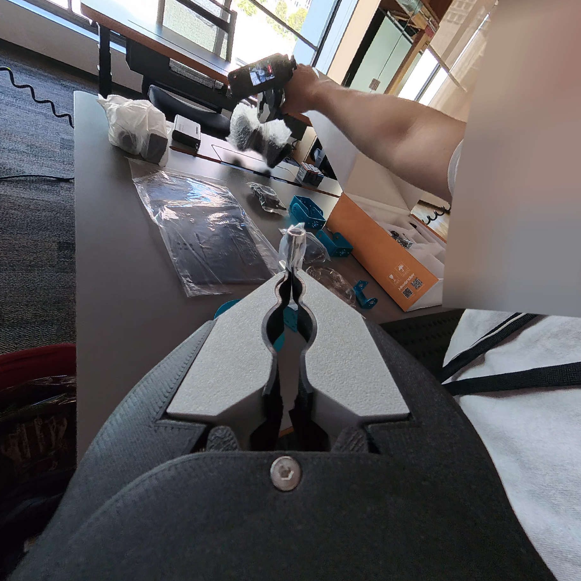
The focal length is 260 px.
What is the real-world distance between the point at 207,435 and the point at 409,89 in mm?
5674

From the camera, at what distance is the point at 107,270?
26.8 centimetres

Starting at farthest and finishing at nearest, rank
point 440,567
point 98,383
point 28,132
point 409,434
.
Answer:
point 28,132, point 98,383, point 409,434, point 440,567

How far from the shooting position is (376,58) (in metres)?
3.373

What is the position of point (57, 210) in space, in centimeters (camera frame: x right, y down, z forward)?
(-107.9, -37.0, 121.5)

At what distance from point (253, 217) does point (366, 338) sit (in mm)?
442

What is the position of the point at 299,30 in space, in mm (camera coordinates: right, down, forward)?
(124, -3077, 3092)

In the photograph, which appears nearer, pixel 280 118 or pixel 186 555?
pixel 186 555

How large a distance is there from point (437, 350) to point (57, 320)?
44.89 inches

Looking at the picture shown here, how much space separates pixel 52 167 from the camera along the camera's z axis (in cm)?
140.0

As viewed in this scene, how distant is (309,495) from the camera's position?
46mm

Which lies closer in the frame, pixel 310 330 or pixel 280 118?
pixel 310 330

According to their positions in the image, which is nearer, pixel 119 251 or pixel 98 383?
pixel 98 383

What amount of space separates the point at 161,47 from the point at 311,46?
3.068 meters

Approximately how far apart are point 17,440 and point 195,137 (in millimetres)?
776

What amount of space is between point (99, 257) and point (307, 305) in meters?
0.274

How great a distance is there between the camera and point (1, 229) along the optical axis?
3.379 feet

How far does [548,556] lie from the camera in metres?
0.146

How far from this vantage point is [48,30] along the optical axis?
2127 mm

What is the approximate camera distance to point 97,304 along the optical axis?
9.38 inches

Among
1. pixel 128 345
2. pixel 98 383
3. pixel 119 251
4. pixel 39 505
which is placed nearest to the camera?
pixel 98 383

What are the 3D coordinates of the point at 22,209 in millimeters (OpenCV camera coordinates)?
(-1158, -350, 1138)

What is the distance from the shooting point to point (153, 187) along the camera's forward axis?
0.409m
